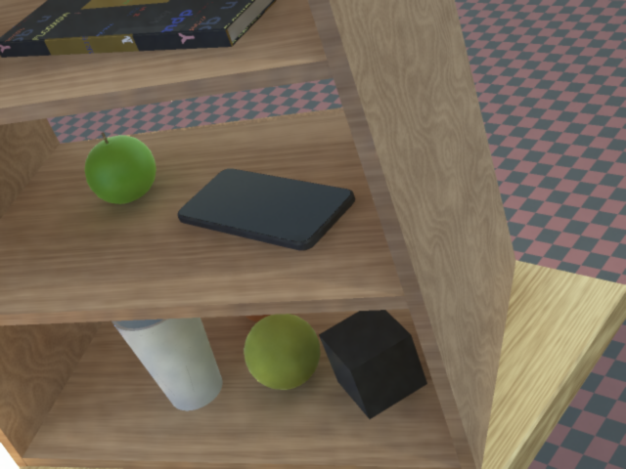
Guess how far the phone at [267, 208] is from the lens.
about 76.5 centimetres
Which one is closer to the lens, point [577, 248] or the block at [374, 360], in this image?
the block at [374, 360]
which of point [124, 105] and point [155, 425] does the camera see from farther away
point [155, 425]
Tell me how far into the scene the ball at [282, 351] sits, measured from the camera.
about 83.1 centimetres
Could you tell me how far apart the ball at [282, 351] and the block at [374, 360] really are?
about 8.6 centimetres
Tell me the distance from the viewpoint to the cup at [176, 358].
about 84.4 centimetres
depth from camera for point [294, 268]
about 70.7 centimetres
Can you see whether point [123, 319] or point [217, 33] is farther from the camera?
point [123, 319]
